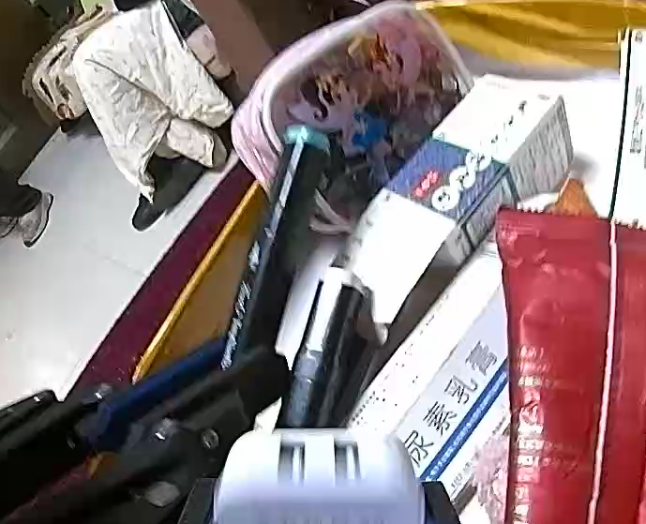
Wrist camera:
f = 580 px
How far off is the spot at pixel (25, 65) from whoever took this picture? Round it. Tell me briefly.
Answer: Along the camera's viewing axis, the spot at pixel (25, 65) is 2.59 m out.
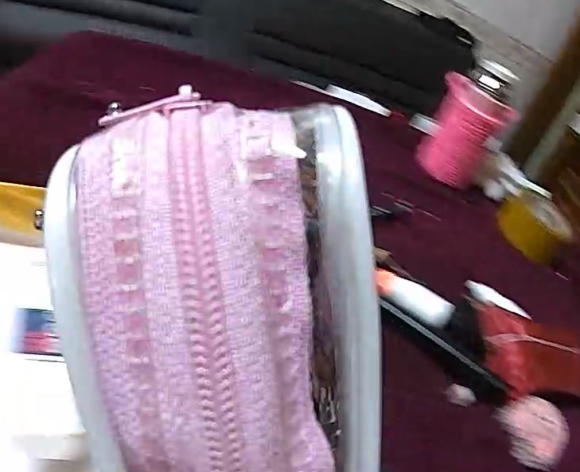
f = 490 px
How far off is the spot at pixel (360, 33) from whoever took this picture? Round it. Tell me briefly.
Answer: Along the camera's viewing axis, the spot at pixel (360, 33) is 1.49 m out.
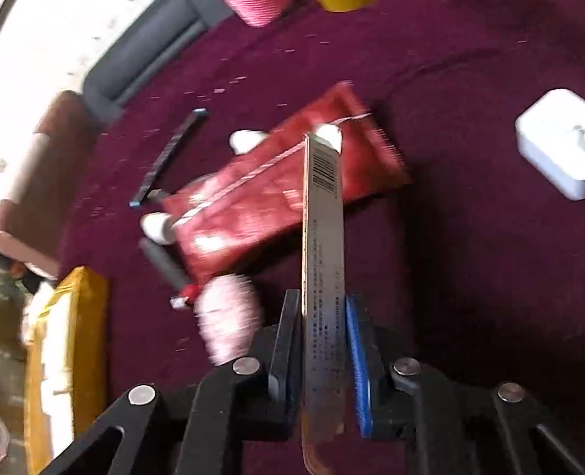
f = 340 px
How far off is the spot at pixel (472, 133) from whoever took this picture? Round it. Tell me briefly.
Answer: Along the camera's viewing axis, the spot at pixel (472, 133) is 0.17 m out.
